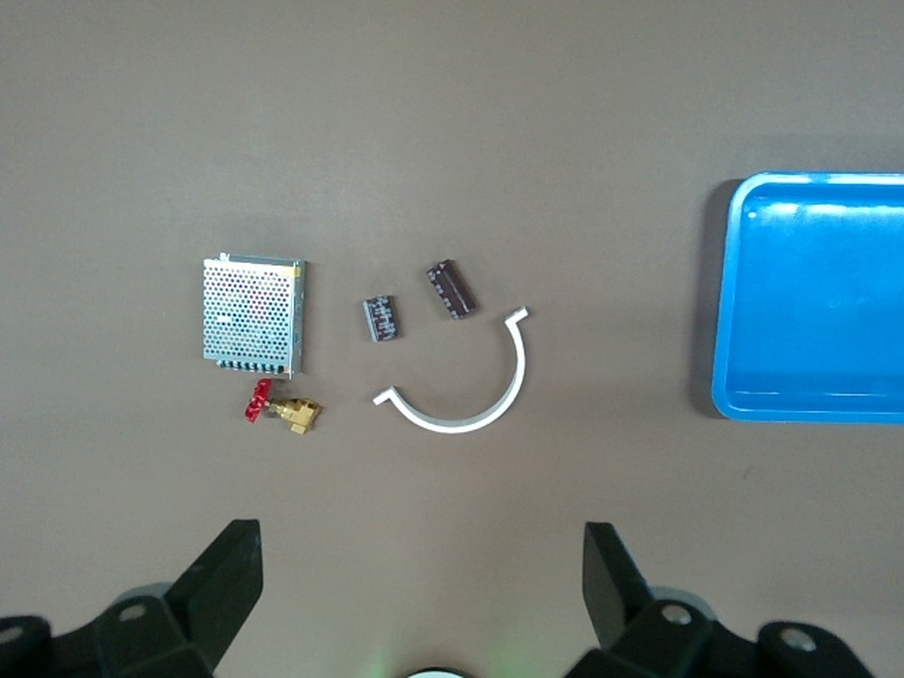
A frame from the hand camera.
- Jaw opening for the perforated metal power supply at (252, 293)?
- approximately 11cm
